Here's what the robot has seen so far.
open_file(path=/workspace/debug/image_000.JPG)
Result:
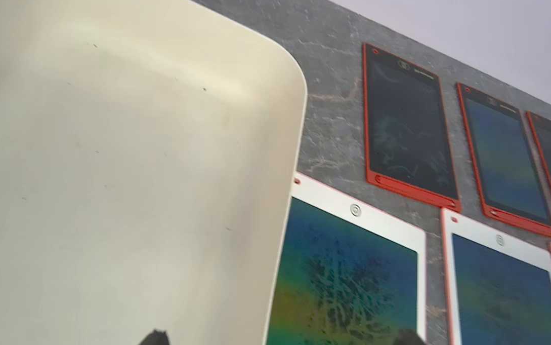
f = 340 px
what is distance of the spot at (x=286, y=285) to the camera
32.0 centimeters.

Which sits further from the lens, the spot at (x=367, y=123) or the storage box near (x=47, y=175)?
It would be the spot at (x=367, y=123).

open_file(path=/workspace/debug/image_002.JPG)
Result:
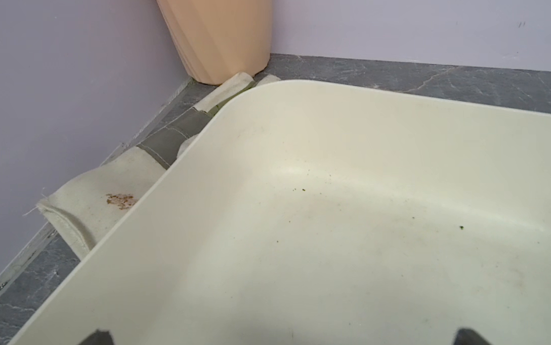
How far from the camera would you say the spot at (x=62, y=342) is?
It's 14.3 centimeters away.

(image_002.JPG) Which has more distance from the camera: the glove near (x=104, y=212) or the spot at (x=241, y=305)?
The glove near (x=104, y=212) is further.

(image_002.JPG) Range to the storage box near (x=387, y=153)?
I'd say 24.2 centimeters.

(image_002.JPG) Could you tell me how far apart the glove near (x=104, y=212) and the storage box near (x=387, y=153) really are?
I'd say 21.5 centimeters.

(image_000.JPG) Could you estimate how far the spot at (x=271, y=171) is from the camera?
The spot at (x=271, y=171) sits about 32.3 centimeters away.

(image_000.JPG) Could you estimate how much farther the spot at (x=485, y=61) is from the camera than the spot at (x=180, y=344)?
The spot at (x=485, y=61) is 35.2 centimeters farther back.

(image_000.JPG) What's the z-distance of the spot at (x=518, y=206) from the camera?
Around 49.8 centimeters.

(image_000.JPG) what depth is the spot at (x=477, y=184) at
Depth: 48.2 centimeters.

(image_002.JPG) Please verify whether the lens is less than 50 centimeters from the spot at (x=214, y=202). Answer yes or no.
Yes

